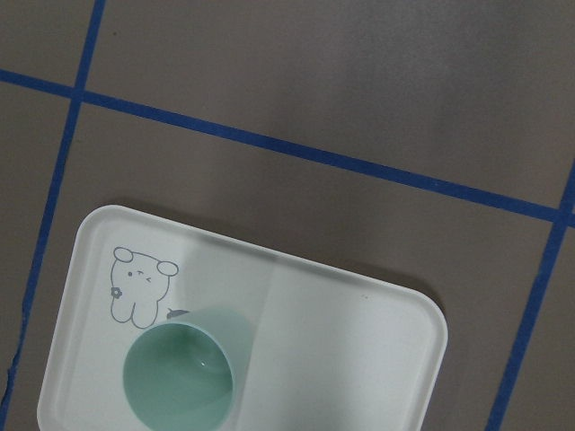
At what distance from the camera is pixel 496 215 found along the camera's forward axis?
310mm

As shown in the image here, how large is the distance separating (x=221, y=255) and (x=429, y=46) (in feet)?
0.752

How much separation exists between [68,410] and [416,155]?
1.204 feet

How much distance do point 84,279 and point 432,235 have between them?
0.292 m

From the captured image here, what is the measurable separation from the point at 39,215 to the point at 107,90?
0.127 m

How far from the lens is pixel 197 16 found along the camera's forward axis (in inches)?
13.31

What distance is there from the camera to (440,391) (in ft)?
1.051

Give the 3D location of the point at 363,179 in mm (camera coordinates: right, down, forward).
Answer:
(59, -27, 323)

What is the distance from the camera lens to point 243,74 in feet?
1.097

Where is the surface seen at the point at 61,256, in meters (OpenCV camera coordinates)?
(-0.199, 0.037, 0.365)

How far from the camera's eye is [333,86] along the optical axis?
0.324 m

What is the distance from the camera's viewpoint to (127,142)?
1.153ft

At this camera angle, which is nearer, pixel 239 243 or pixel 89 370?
pixel 239 243

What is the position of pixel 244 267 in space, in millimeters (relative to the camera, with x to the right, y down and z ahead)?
(-35, 43, 337)

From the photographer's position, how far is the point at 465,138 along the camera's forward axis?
1.020 feet

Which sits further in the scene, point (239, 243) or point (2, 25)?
point (2, 25)

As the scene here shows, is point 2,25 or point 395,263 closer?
point 395,263

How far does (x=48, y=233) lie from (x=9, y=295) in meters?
0.070

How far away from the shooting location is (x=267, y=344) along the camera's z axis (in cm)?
33.6

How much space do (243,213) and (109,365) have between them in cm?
17.8

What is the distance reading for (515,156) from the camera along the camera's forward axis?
0.306 meters
